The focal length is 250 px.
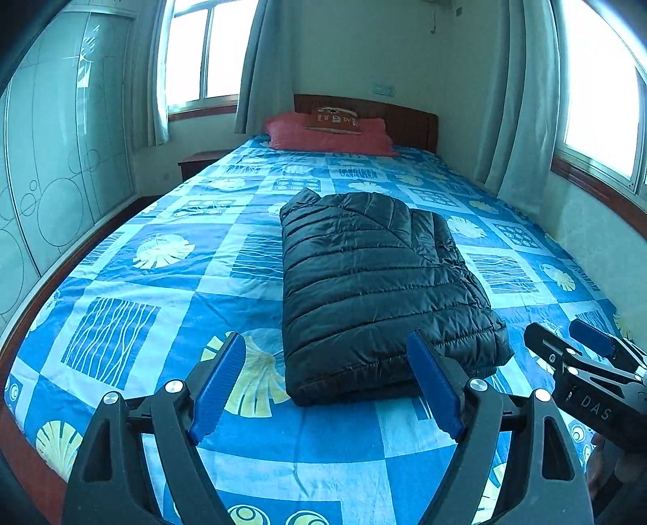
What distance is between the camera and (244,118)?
1522mm

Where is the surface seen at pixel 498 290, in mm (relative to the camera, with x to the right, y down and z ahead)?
(356, 38, 425)

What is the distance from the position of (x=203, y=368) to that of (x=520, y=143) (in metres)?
1.11

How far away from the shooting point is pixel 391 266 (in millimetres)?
284

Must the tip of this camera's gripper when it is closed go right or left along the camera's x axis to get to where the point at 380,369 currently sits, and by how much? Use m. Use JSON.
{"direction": "right", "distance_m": 0.046}

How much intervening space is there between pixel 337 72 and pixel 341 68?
0.159ft

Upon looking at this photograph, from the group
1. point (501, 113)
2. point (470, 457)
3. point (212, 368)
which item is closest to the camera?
point (470, 457)

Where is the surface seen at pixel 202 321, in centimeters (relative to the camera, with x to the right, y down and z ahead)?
(-16.9, 6.7, 30.4)

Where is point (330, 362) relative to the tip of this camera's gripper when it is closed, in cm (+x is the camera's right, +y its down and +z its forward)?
(0.4, 4.3, 7.3)

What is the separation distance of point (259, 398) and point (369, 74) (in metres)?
2.09

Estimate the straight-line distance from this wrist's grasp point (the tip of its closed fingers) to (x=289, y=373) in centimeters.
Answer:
11.1

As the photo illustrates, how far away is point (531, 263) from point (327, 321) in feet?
2.11

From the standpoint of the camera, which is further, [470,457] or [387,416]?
[387,416]

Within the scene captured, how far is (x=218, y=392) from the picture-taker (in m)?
0.08

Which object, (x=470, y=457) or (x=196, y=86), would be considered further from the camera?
(x=196, y=86)

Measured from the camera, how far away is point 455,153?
1397 mm

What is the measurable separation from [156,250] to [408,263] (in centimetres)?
46.0

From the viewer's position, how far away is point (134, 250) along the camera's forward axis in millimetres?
406

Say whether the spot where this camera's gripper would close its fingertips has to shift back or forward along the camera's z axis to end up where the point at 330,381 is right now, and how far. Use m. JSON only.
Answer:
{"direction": "forward", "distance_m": 0.067}

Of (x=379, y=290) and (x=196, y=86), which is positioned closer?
(x=379, y=290)

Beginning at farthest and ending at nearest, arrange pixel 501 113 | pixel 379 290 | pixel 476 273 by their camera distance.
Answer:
pixel 501 113
pixel 476 273
pixel 379 290

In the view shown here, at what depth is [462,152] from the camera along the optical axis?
51.43 inches

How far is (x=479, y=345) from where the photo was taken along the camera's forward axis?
7.88 inches

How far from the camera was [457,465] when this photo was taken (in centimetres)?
4.2

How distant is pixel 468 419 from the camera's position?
60 millimetres

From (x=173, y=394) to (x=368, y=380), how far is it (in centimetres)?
16.7

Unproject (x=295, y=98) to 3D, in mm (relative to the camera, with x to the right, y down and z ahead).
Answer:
(-233, -1301, 1521)
